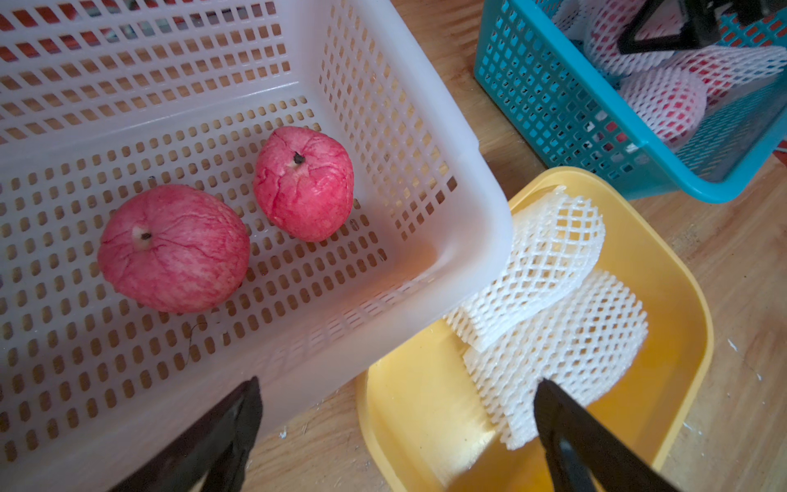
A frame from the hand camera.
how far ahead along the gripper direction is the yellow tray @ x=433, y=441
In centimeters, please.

About 5.1cm

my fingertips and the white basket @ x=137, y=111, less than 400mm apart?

Yes

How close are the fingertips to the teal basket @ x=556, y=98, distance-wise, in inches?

About 9.9in

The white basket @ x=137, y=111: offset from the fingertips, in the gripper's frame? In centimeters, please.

Left 20.4cm, then up 7.3cm, then forward 17.1cm

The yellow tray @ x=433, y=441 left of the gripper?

No

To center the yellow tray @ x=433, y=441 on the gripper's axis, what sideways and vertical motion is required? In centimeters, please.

Right 2.5cm, then down 12.1cm

